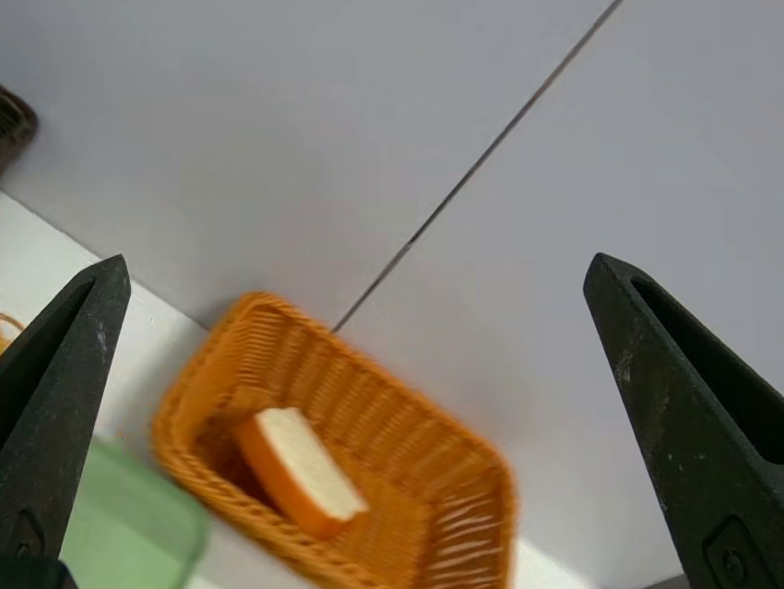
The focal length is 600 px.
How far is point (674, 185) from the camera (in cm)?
37.1
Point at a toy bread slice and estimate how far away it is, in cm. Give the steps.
Location: (317, 498)
Endpoints: (255, 414), (340, 530)
Size in pixels = √((340 − 255)² + (530 − 414)²) = 144 px
Actual size ≈ 9.7 cm
Depth = focal length × actual size ÷ size in pixels = 600 × 9.7 ÷ 144 = 40.4 cm
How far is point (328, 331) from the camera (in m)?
0.53
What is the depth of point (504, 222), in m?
0.42
